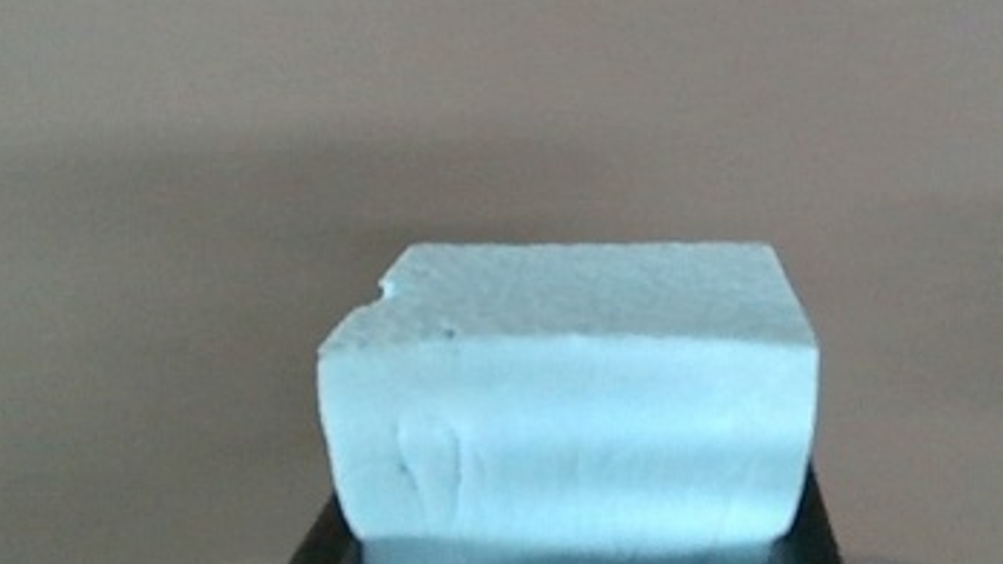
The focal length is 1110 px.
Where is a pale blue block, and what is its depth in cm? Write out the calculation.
Position in the image: (571, 425)
Edge pixels: (355, 530), (785, 525)
Size in the image = √((785 − 355)² + (530 − 525)²) = 430 px
Actual size ≈ 5.4 cm
Distance from the camera = focal length × actual size ÷ size in the image = 1110 × 5.4 ÷ 430 = 13.9 cm
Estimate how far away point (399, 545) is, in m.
0.139
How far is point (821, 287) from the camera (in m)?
0.340
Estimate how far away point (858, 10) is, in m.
0.322
